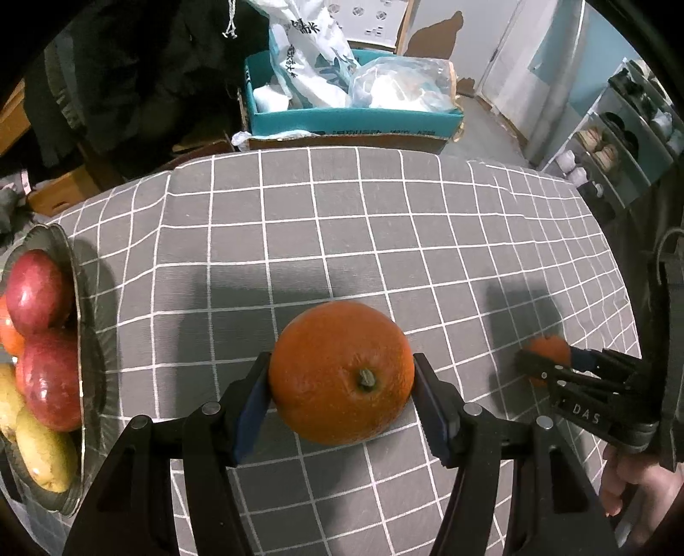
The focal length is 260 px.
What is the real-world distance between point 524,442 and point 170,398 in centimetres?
17.0

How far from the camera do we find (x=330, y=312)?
0.10m

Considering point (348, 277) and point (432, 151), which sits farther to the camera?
point (432, 151)

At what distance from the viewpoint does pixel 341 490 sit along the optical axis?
128mm

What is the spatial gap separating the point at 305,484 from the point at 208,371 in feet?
0.29

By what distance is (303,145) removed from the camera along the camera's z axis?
0.33 metres

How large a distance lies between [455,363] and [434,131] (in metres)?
0.38

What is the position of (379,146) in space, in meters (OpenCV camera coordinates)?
(0.063, -0.228, 0.375)

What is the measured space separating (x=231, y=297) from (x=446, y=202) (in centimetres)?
20.2

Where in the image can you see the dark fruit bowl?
(88, 341)

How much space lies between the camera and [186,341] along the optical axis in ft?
0.45

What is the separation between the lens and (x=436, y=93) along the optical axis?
330 mm

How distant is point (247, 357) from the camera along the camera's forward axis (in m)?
0.15

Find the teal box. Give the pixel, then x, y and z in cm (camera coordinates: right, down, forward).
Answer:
(355, 122), at (2.1, -23.5, 31.7)

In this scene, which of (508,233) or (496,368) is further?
(508,233)

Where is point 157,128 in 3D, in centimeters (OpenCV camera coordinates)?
(-40.5, -35.5, 39.4)

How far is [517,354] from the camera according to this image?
6.97 inches

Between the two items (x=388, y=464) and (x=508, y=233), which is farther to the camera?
(x=508, y=233)

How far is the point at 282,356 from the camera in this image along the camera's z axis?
92mm
